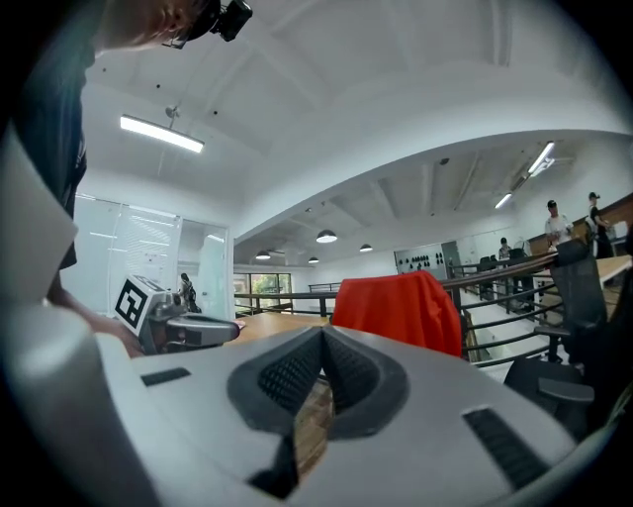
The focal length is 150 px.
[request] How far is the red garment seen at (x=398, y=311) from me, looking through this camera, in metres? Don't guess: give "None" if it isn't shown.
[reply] About 0.36 meters.
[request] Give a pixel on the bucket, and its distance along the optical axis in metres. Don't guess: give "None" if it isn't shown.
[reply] None
